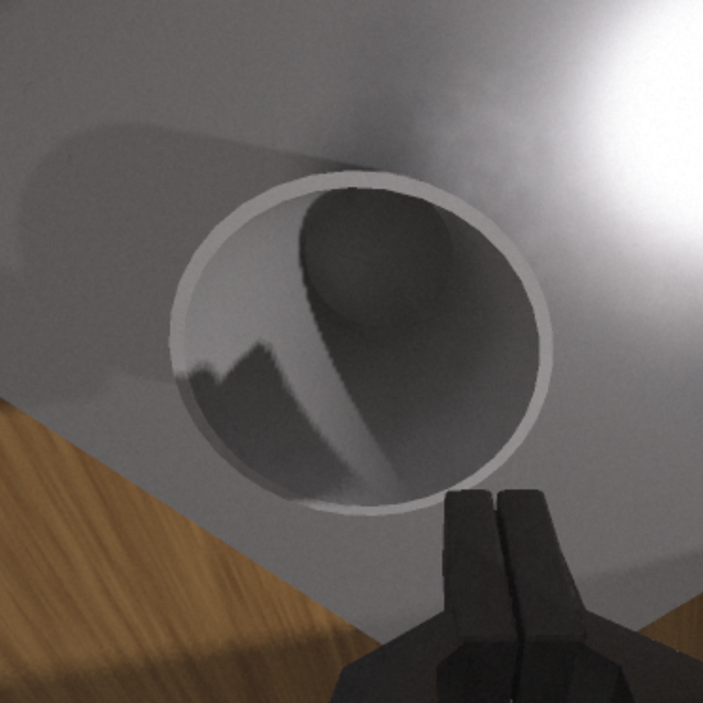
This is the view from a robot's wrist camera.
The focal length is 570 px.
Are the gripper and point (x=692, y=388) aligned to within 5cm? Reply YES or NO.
NO
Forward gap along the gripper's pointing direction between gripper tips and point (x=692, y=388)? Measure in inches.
The forward offset of point (x=692, y=388) from the gripper's fingertips along the approach axis is 4.9in.
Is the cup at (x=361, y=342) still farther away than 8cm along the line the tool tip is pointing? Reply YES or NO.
YES
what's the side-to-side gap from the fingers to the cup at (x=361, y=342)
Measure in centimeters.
The lateral shift required before the jaws line up with the cup at (x=361, y=342) is 3.2cm left.
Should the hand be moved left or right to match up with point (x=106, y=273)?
In the photo, point (x=106, y=273) is found to the left of the gripper.
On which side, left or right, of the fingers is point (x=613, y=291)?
Point (x=613, y=291) lies to the gripper's right.
